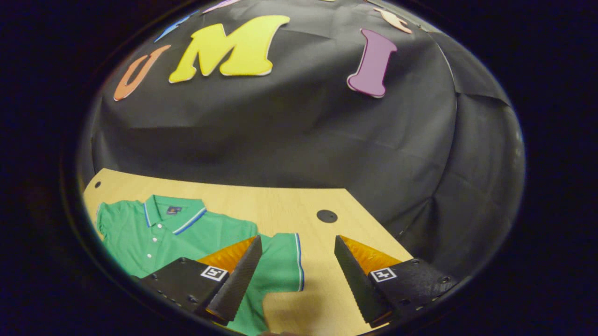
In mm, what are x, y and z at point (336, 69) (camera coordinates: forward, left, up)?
(300, -95, 311)

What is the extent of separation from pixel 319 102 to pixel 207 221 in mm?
421

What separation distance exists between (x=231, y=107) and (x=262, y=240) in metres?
0.36

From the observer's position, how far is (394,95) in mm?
346

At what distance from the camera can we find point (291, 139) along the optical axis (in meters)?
0.41

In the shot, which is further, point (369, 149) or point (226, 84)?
point (369, 149)

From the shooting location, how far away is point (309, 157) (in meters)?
0.45

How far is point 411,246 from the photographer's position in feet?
1.61

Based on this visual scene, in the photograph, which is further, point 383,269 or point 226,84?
point 226,84

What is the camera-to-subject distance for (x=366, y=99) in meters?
0.36

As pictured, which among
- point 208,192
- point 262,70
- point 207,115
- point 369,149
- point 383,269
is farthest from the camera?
point 369,149

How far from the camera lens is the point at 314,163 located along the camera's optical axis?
466 mm

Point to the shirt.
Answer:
(154, 238)

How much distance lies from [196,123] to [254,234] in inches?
14.20

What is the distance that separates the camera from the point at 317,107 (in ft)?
1.20

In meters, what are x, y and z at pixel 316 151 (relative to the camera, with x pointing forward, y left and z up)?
(0.445, -0.050, 0.069)

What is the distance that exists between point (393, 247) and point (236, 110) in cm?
54.7

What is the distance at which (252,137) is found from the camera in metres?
0.39
